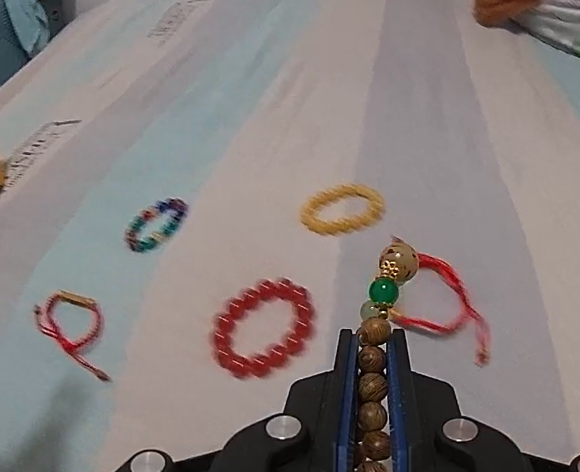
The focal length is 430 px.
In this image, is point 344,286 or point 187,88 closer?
point 344,286

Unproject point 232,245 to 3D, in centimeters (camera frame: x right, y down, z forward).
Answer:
(-4.8, 0.8, 36.4)

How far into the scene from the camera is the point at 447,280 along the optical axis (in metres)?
0.30

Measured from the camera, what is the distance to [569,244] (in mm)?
300

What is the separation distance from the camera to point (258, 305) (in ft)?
1.03

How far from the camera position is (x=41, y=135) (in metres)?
0.65

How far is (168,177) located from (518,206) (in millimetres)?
358

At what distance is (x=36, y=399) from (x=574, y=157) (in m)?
0.56

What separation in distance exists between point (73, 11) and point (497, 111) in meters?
1.44

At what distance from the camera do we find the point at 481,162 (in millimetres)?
401

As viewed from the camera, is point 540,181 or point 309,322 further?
point 540,181

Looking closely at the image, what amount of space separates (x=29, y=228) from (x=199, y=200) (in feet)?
0.72

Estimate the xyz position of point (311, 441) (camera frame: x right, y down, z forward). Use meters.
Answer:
(0.003, 0.038, 0.074)

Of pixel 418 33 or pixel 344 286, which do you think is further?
pixel 418 33

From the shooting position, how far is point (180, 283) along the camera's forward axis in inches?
13.46

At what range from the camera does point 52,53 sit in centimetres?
98.2

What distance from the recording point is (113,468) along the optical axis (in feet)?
0.78
